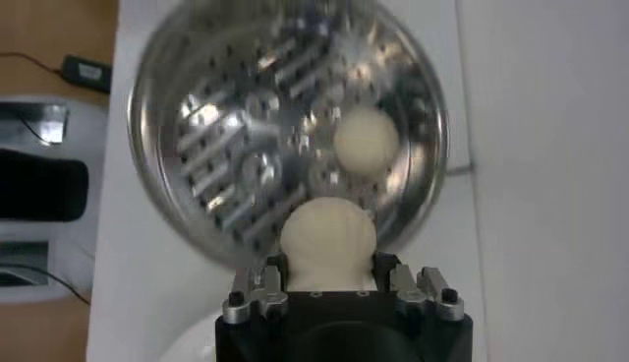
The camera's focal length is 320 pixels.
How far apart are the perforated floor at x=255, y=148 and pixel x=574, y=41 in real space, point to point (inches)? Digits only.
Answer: 16.8
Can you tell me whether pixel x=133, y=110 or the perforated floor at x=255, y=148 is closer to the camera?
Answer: pixel x=133, y=110
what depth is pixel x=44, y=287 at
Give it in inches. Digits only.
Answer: 33.6
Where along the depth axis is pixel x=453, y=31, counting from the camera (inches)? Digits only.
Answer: 24.3
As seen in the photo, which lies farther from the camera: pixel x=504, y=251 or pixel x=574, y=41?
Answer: pixel x=504, y=251
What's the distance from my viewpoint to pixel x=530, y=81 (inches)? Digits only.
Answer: 18.6
